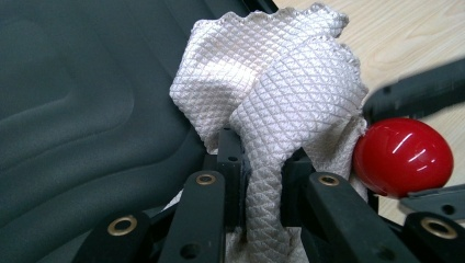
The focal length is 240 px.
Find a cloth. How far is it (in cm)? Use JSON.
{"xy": [267, 79], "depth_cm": 8.9}
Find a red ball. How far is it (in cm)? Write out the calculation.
Location: (403, 152)
Opposite edges: (403, 118), (403, 196)
Apparent span = 196 - 118 = 78 px
Actual span ≈ 2.8 cm
Depth = focal length * actual span / apparent span = 240 * 2.8 / 78 = 8.6 cm
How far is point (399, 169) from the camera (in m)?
0.08
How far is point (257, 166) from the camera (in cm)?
8.5
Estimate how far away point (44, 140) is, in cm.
11.5
